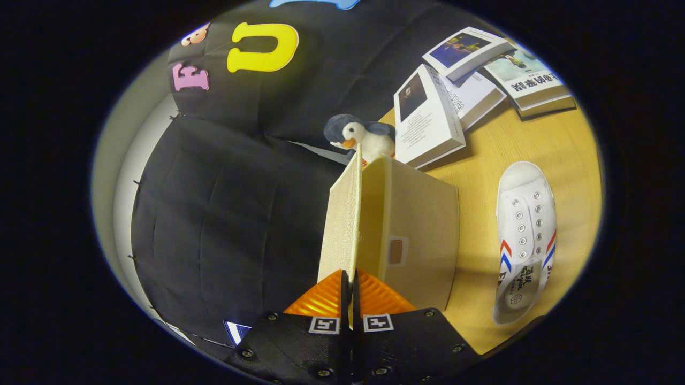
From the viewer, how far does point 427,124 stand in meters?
0.265

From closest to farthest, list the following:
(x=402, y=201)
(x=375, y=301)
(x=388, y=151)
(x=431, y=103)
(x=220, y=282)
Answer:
1. (x=375, y=301)
2. (x=402, y=201)
3. (x=431, y=103)
4. (x=388, y=151)
5. (x=220, y=282)

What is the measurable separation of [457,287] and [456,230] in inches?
4.49

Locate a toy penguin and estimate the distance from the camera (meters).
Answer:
[359,136], 0.405 meters

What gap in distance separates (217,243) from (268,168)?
2.010 feet

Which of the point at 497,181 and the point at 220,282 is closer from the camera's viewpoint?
the point at 497,181

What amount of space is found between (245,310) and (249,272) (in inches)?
11.90

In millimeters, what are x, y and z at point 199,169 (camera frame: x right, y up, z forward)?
(-947, 218, 804)

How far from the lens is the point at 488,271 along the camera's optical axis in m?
0.178

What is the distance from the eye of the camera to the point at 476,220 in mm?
230

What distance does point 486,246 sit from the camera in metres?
0.197

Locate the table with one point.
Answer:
(578,155)

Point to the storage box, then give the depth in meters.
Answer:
(417, 240), 0.194 meters

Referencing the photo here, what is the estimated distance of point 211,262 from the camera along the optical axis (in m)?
0.713

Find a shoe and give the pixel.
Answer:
[525,240]

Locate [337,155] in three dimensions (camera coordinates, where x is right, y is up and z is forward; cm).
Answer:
(-7.4, 36.4, 121.9)

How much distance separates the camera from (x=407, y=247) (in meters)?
0.184

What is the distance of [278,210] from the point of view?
3.249ft

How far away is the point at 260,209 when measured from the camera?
946mm

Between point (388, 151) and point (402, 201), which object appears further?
point (388, 151)

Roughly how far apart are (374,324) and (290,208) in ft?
3.364
